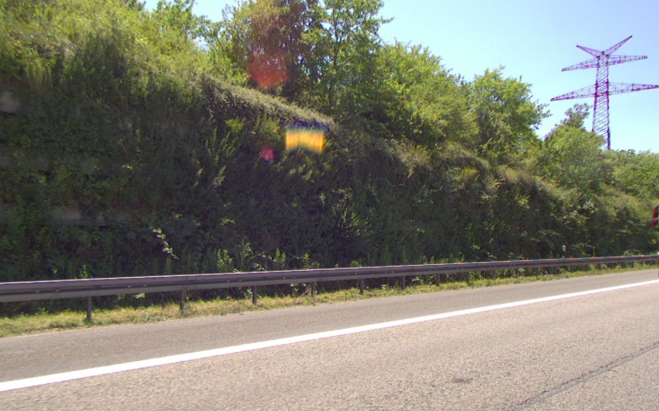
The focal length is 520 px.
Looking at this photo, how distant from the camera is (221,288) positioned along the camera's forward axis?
13.2 meters

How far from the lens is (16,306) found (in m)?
9.71

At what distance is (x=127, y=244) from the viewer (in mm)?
12356

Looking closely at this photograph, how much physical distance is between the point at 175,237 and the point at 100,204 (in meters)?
2.01

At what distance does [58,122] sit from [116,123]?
4.90 ft

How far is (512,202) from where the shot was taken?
28.6 m

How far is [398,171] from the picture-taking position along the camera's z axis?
21.6 metres

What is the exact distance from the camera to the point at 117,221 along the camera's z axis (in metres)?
12.4

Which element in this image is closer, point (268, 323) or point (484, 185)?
point (268, 323)

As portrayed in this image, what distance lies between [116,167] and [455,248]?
14.7 metres

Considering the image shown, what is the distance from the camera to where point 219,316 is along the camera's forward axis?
9672 millimetres

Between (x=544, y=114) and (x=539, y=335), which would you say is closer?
(x=539, y=335)

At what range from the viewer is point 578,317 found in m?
10.7

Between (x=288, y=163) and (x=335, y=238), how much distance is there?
10.2 feet

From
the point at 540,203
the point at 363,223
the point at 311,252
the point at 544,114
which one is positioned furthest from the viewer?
the point at 544,114

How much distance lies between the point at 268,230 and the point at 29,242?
265 inches

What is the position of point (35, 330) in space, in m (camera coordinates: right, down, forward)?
(-4.64, 1.89, 7.67)

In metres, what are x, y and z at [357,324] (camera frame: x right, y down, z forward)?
(0.49, 2.06, 9.35)

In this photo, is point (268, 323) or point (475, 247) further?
point (475, 247)

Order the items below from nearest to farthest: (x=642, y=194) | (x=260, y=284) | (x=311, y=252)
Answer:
(x=260, y=284) → (x=311, y=252) → (x=642, y=194)

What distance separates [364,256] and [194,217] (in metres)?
7.76

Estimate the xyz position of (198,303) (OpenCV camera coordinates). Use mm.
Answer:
(-2967, 2127, 11491)

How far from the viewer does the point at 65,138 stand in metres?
11.8
